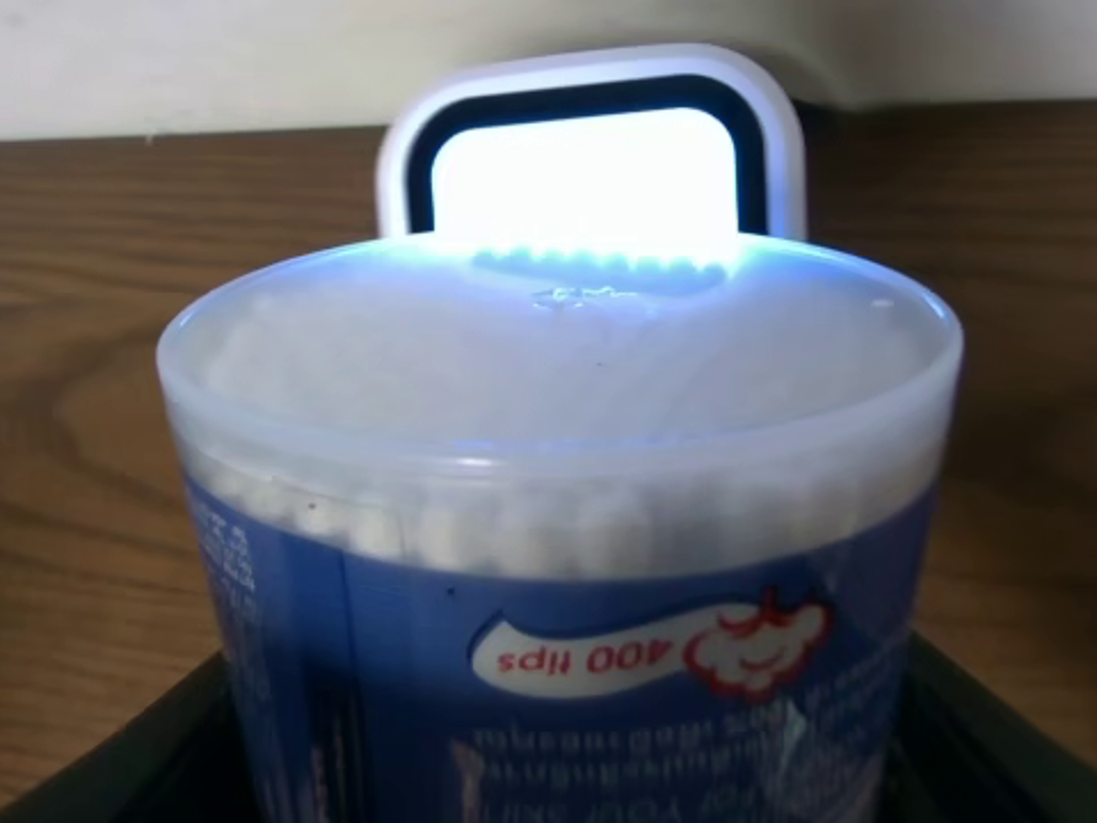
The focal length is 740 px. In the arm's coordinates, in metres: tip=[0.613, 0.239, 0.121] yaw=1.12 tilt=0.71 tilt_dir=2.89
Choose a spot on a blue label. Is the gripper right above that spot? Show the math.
Blue label: at (522, 659)
Going straight down, the gripper lands at: (630, 640)
Offset right in the picture ≈ 0.005 m (as if seen from straight overhead; perspective puts the point's pixel left of the landing spot)
Offset up in the picture ≈ 0.005 m (as if seen from straight overhead; perspective puts the point's pixel below the landing spot)
Picture right, in the arm's axes = (cos(yaw), sin(yaw)) = (cos(1.12), sin(1.12)) = (0.436, 0.900)
Picture up, in the arm's axes = (-sin(yaw), cos(yaw)) = (-0.900, 0.436)
Move = offset right × picture right + offset up × picture up = 0.005 × (0.436, 0.900) + 0.005 × (-0.900, 0.436) = (-0.002, 0.007) m
Target = tip + move = (0.613, 0.239) + (-0.002, 0.007) = (0.611, 0.246) m
Length of the move = √((-0.002)² + 0.007²) = 0.007 m
Lined up (within 0.02 m)? 0.007 < 0.02, so yes
